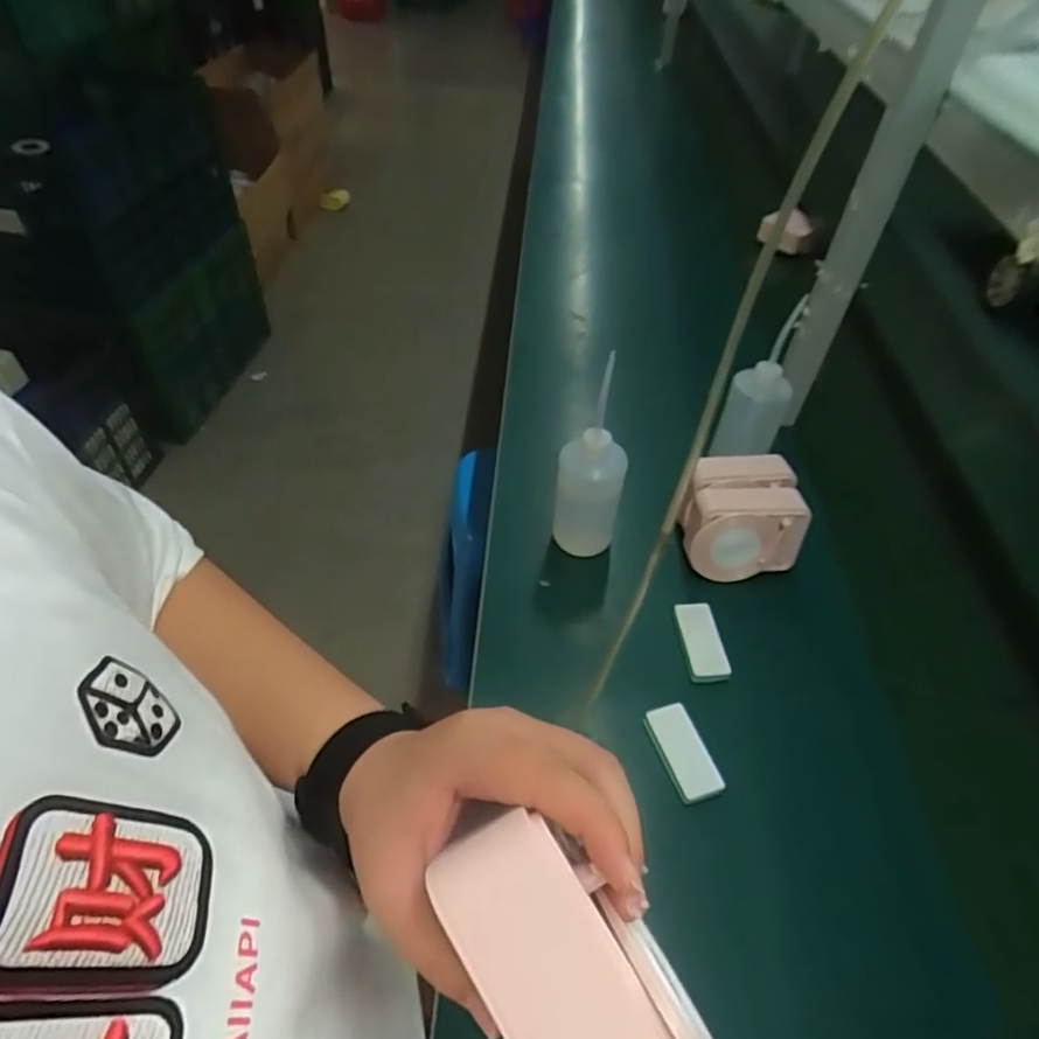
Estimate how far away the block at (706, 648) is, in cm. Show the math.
Opposite edges: (692, 603), (713, 682)
Actual size: about 9.1 cm
Size in the image = sqrt((713 - 692)^2 + (682 - 603)^2) = 82 px
Focal length: about 660 px
Distance = focal length * actual size / size in the image = 660 * 9.1 / 82 = 73.2 cm
